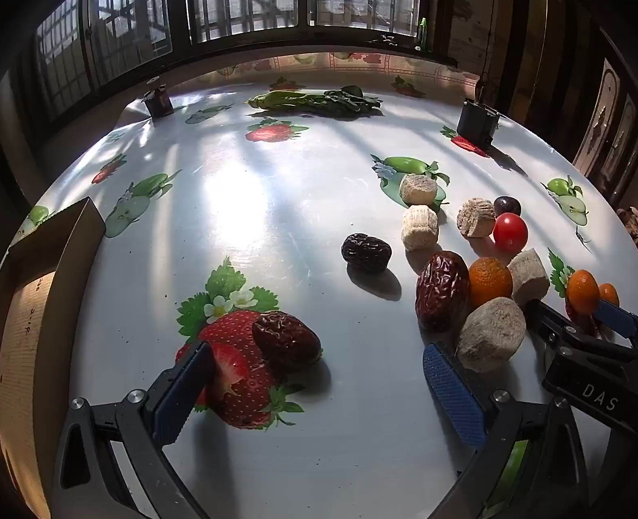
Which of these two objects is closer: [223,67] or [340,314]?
[340,314]

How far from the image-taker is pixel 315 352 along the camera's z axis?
9.7 centimetres

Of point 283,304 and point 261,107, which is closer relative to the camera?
point 283,304

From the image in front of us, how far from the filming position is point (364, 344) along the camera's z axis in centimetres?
11.1

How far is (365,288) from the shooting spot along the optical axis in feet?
0.427

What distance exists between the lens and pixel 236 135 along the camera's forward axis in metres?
0.259

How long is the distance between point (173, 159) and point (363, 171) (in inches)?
8.36

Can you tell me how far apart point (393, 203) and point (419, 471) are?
16.8cm

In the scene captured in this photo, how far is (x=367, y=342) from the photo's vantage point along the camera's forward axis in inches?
4.38

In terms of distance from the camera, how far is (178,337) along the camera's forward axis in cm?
11.0

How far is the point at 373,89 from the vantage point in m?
0.420

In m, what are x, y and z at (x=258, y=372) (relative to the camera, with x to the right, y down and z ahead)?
(-0.028, 0.051, 0.102)

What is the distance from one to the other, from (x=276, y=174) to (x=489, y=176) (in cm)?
22.7

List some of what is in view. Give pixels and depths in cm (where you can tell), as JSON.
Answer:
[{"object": "leafy vegetable", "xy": [316, 101], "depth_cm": 29.5}, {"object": "cardboard box", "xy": [46, 280]}, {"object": "worktop", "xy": [248, 191], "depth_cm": 18.4}]

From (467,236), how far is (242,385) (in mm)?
170

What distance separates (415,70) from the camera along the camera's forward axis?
0.408 metres

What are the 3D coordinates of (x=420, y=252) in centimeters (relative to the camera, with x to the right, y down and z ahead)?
(6.4, -0.5, 14.6)

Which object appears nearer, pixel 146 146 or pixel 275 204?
pixel 275 204
